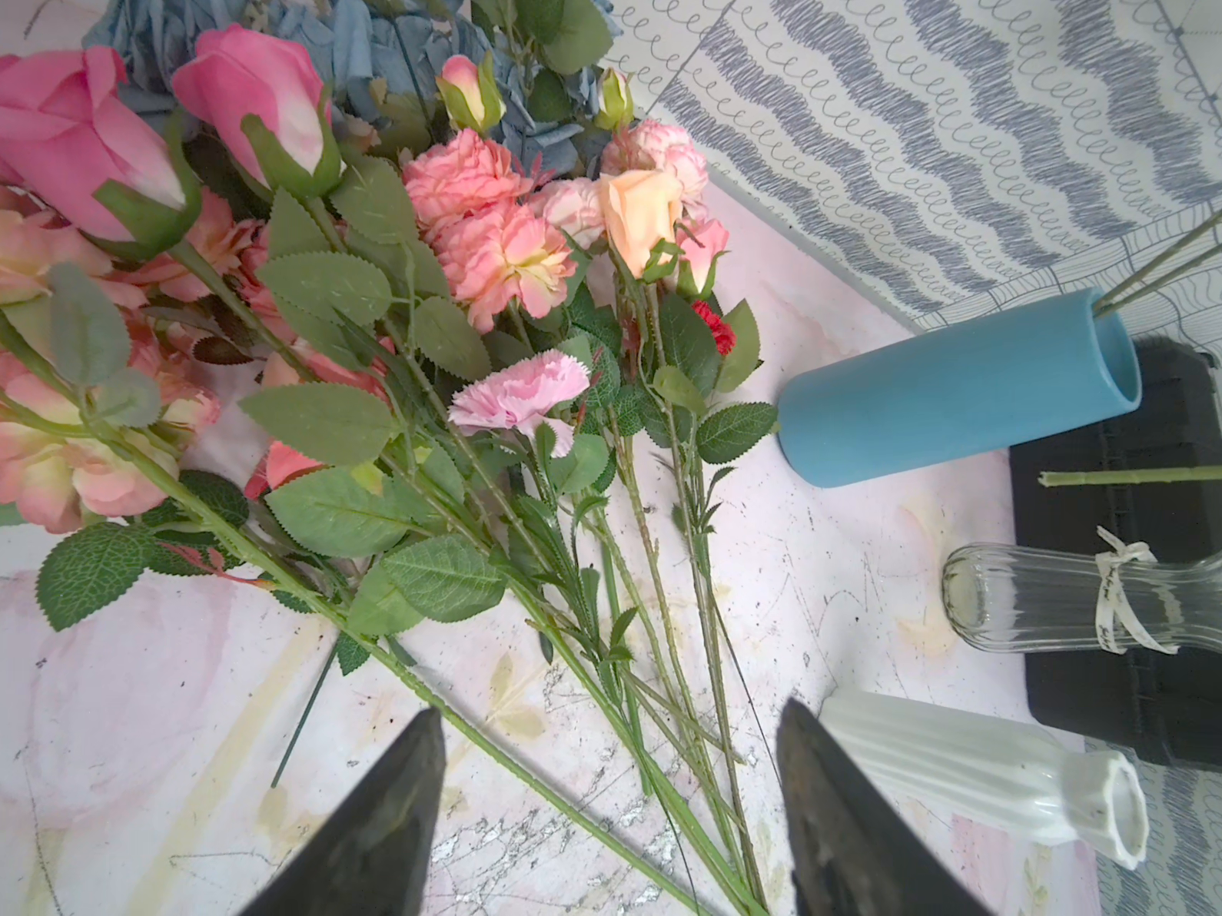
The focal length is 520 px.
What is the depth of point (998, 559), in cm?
51.5
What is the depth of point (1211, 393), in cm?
54.7
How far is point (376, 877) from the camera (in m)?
0.07
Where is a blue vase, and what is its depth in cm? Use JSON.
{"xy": [954, 393], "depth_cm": 33.5}
